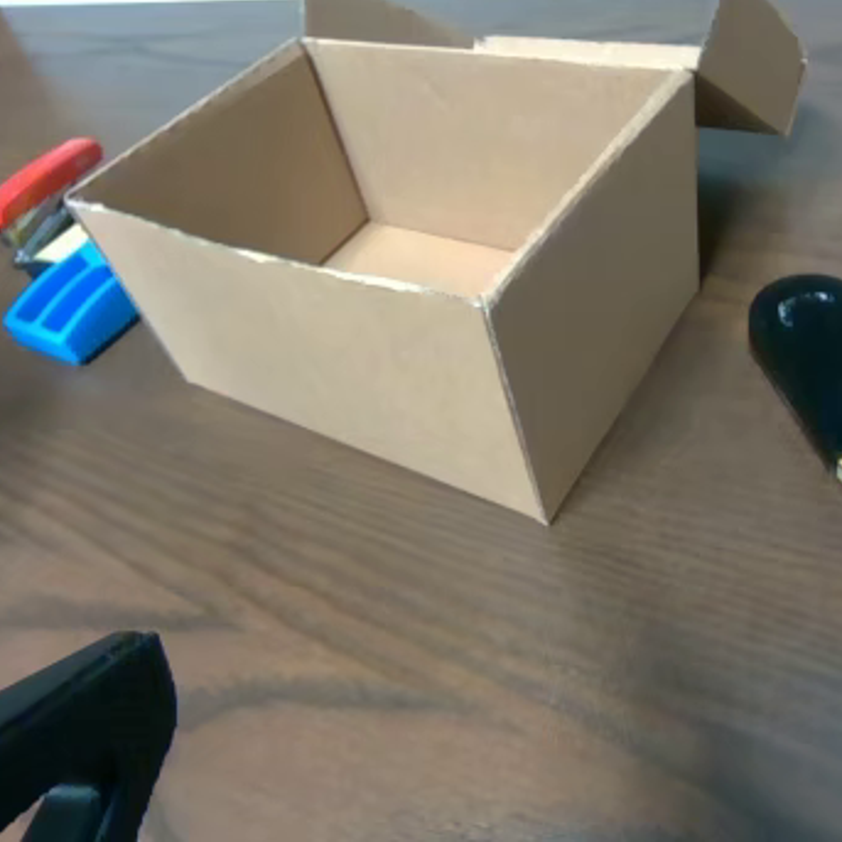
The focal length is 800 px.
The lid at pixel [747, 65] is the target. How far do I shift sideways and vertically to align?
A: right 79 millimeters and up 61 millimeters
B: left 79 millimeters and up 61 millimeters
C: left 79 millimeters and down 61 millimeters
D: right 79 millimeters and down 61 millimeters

A

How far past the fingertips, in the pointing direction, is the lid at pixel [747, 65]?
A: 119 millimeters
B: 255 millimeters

B

